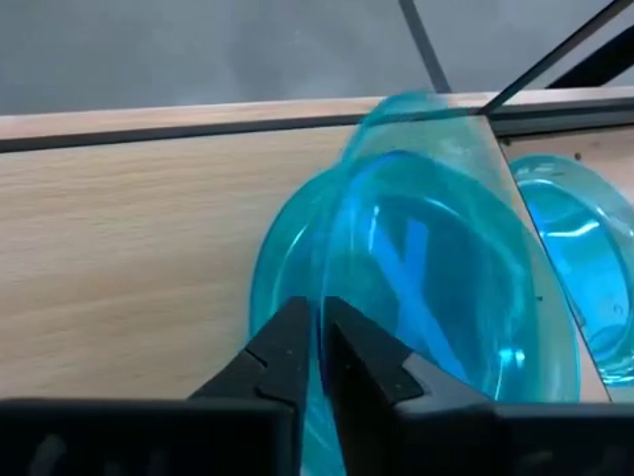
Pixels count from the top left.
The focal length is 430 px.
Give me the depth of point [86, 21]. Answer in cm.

~122.8 cm

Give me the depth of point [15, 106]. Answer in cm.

~106.4 cm

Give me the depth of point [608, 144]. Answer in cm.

~38.5 cm

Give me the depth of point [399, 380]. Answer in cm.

~6.5 cm

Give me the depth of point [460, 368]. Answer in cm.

~19.1 cm

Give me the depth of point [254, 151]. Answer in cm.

~20.3 cm

